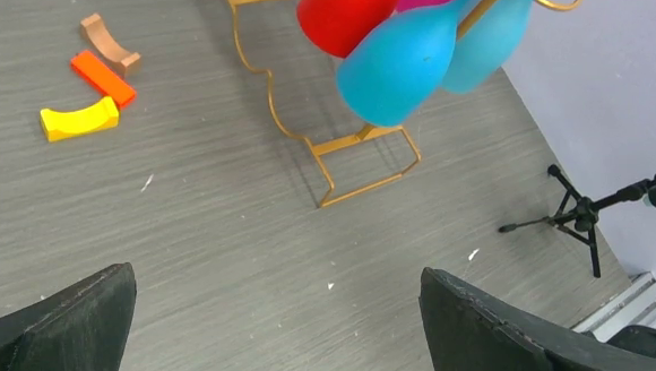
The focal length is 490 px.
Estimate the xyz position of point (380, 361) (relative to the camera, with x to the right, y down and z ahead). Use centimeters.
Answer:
(6.0, 20.5, 56.5)

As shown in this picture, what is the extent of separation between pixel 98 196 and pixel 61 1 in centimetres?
26.1

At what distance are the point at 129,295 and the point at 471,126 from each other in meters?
0.744

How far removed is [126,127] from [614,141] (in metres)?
0.756

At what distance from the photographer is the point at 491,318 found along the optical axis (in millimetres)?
100

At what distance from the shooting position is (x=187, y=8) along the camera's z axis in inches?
25.83

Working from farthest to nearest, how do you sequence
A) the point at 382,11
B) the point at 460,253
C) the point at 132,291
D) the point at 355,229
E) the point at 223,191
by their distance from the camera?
1. the point at 460,253
2. the point at 355,229
3. the point at 223,191
4. the point at 382,11
5. the point at 132,291

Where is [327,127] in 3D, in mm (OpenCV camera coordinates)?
(-2, -79, 678)

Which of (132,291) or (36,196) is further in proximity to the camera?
(36,196)

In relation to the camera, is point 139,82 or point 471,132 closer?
point 139,82

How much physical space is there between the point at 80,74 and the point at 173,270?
0.825 ft

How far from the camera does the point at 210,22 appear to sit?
66.4 centimetres

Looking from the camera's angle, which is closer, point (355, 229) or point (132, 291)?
point (132, 291)

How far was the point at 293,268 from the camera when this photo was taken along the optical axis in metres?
0.564

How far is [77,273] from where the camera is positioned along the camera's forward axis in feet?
1.498

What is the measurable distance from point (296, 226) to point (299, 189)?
0.167ft

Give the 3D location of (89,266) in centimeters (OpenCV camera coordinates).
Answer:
(-23.8, 8.1, 46.4)

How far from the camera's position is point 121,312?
13.0cm

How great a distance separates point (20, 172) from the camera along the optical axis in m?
0.472

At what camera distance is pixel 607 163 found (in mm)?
857

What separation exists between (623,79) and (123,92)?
743 millimetres

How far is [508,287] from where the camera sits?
0.702 meters

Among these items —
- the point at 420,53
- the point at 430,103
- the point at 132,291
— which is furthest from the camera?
the point at 430,103
